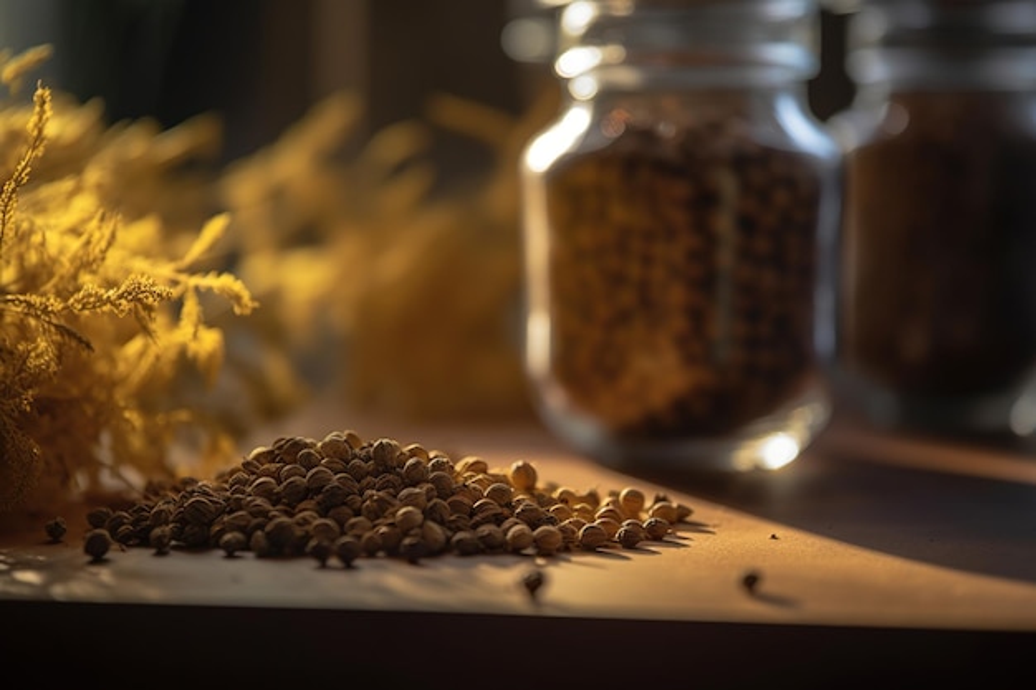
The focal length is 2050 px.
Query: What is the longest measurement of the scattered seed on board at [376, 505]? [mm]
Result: 103
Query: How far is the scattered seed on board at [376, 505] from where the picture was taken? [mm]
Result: 325
